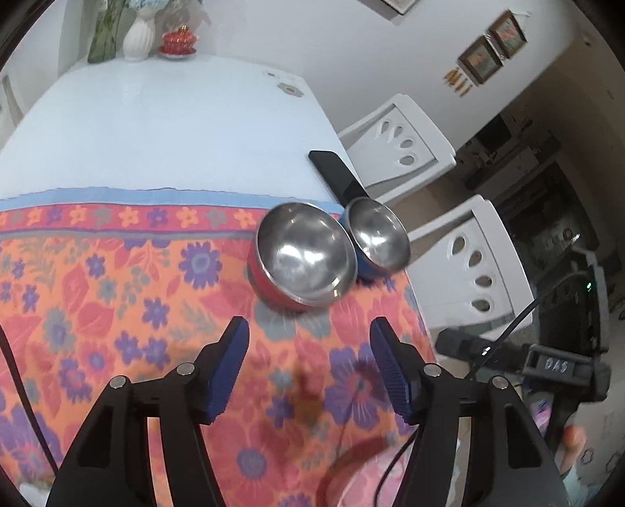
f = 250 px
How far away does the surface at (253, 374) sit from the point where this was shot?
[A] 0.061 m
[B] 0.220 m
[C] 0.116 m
B
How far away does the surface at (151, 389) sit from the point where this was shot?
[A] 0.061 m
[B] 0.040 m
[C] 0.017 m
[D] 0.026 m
A
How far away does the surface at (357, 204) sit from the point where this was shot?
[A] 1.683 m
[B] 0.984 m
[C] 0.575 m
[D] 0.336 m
D
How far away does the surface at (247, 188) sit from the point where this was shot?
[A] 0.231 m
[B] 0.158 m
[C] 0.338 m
C
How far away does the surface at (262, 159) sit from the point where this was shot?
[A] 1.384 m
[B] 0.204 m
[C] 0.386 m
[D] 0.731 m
C
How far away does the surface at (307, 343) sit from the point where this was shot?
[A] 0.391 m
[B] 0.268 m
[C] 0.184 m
B
